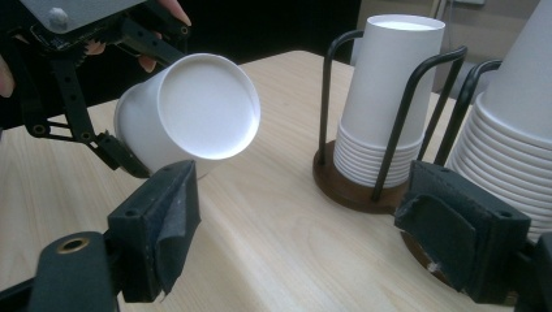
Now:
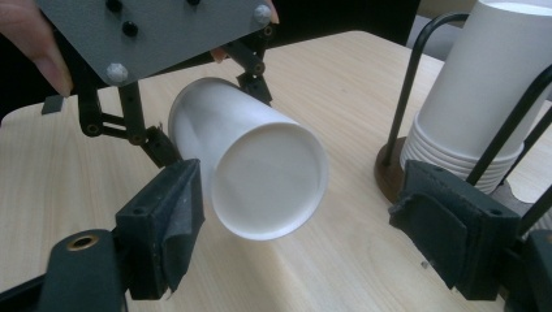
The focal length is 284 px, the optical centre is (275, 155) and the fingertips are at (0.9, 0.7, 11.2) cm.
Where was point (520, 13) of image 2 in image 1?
[398, 29]
